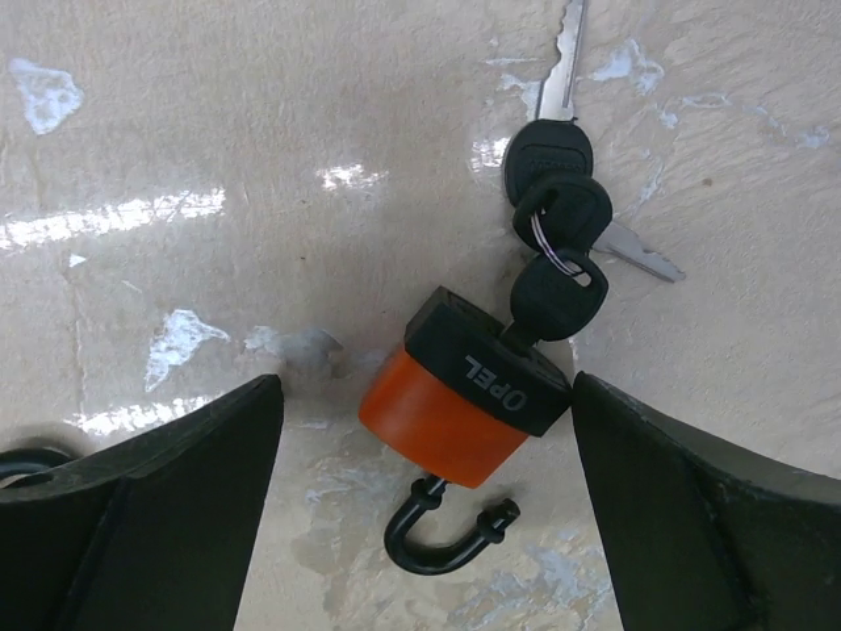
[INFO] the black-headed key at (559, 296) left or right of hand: Right.
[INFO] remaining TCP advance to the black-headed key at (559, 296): 7 millimeters.
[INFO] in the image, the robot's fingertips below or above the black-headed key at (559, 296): Below.
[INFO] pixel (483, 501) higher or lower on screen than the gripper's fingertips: Lower.
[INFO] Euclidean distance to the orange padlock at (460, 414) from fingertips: 20 millimeters.
